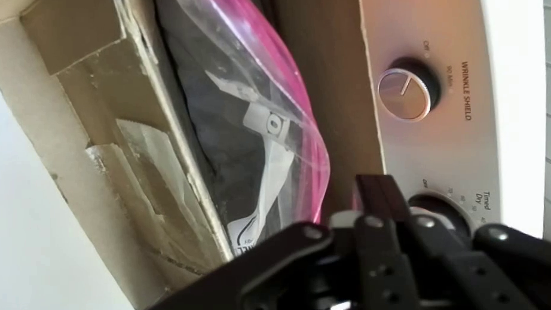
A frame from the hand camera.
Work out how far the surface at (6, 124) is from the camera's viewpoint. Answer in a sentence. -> Its depth is about 40.6 cm.
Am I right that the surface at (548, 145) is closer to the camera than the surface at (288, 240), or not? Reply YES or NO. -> NO
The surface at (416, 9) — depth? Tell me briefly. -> Maybe 31.4 cm.
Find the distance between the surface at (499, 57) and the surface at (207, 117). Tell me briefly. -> Just about 24.0 cm.
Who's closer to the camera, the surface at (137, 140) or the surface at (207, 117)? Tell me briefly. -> The surface at (137, 140), I think.
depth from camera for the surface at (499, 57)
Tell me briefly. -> 29.9 cm.
